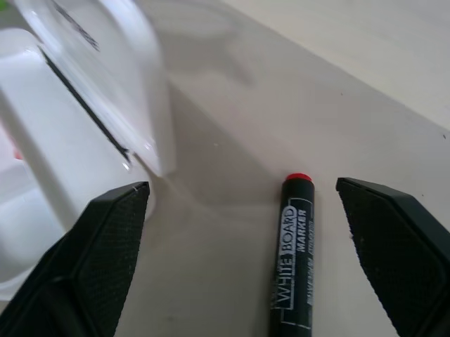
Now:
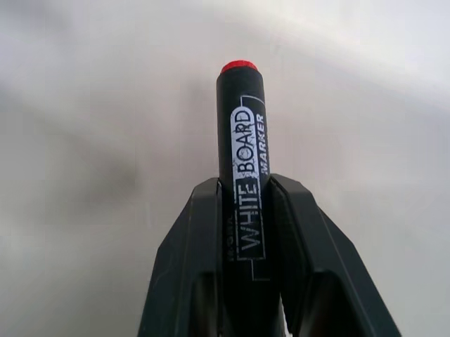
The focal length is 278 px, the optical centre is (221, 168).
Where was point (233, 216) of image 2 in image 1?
on the gripper
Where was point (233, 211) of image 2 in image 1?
on the gripper
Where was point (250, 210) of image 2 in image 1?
moved
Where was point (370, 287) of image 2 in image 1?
on the gripper
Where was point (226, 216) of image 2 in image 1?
on the gripper
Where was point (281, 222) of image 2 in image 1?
on the gripper
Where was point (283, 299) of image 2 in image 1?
on the gripper
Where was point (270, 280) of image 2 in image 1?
on the gripper
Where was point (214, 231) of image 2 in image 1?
on the gripper
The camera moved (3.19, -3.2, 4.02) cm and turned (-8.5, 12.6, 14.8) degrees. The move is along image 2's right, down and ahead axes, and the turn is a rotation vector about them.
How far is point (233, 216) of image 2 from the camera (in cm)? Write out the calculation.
Same point in image 1: it moves with the camera, so can't triangulate
Estimated depth ≈ 8.0 cm
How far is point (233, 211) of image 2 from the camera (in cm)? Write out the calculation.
Same point in image 1: it moves with the camera, so can't triangulate
Estimated depth ≈ 8.0 cm
